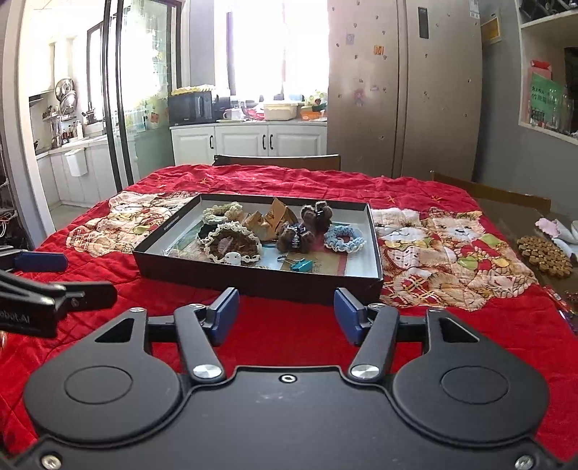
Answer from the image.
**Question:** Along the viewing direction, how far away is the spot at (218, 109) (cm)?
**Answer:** about 201.5 centimetres

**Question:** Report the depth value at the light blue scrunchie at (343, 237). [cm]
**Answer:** about 41.1 centimetres

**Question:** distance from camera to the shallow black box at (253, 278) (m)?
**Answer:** about 0.296 metres

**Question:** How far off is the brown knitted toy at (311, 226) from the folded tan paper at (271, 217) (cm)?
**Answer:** about 6.7 centimetres

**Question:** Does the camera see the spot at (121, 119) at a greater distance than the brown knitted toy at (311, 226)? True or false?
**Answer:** true

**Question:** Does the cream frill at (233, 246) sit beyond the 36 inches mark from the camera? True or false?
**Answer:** false

